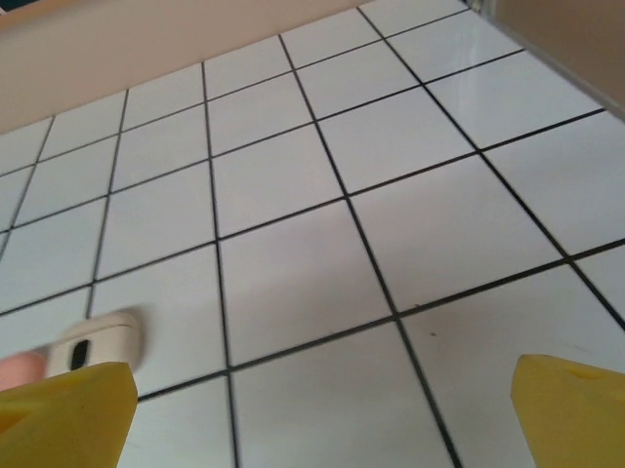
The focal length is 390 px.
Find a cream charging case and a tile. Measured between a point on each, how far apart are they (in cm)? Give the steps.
Cream charging case: pixel (104, 338), depth ≈ 22.4 cm
Tile: pixel (300, 283), depth ≈ 24.4 cm
Difference in the image plane ≈ 11.8 cm
Depth difference = 24.4 - 22.4 = 2.0 cm
Total distance = sqrt(difference in the image plane^2 + depth difference^2) = sqrt(11.8^2 + 2.0^2) = 12.0 cm
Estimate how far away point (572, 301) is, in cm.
19.8
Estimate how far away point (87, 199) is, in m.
0.355
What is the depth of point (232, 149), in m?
0.348
